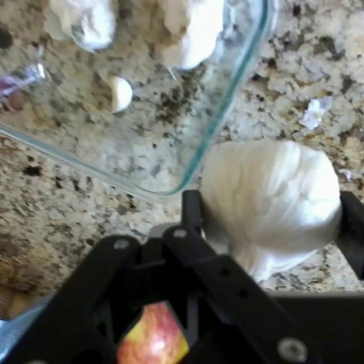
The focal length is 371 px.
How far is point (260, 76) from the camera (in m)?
0.28
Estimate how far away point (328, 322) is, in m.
0.09
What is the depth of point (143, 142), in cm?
31.4
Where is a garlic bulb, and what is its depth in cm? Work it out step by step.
Position in the image: (269, 197)
Edge pixels: (265, 138), (275, 273)
Apparent size = sqrt((275 - 265)^2 + (273 - 138)^2) = 135 px
Physical size ≈ 5.2 cm
Depth = focal length * physical size / apparent size = 371 * 5.2 / 135 = 14.3 cm
